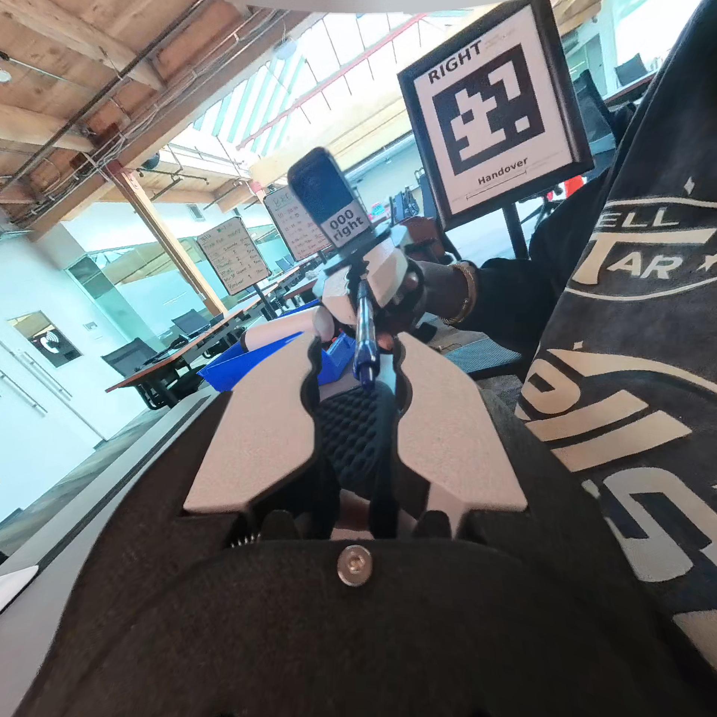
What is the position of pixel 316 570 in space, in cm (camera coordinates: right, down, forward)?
(-0.7, 3.4, 4.9)

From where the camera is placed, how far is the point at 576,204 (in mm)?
307

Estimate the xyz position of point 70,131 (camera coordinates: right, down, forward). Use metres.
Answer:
(-3.410, -2.693, 3.565)

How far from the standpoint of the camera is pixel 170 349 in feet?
8.776

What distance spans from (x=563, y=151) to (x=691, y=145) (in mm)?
420

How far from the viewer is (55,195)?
4.128 m

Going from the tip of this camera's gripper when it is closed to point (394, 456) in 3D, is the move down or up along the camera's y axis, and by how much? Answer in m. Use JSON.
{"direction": "down", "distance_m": 0.034}

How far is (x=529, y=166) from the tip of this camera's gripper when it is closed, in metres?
0.567

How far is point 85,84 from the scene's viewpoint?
3241 mm

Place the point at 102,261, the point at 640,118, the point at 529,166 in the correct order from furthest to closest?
the point at 102,261
the point at 529,166
the point at 640,118

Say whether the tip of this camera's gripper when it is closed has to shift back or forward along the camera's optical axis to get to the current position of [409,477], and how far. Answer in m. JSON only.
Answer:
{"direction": "back", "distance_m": 0.074}

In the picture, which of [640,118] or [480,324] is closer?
[640,118]

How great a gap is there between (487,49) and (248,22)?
4.201 meters

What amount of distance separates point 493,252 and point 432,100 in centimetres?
256.8

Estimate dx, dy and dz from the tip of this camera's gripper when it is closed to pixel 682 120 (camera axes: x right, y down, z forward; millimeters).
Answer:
(189, -129, 32)

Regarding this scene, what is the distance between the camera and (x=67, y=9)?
8.257ft

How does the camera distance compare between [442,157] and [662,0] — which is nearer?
[442,157]

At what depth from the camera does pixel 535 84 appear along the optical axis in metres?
0.493

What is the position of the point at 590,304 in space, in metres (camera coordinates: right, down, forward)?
(0.167, -0.039, 0.217)

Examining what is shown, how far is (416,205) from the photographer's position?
15.537 ft

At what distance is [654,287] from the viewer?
0.173 metres

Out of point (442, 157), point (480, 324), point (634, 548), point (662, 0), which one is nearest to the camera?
point (634, 548)

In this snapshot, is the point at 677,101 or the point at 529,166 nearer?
the point at 677,101

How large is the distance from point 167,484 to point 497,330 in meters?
0.385

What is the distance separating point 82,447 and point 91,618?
18.450ft

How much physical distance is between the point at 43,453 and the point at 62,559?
4.874 meters

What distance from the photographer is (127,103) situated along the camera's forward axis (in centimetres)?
361.2
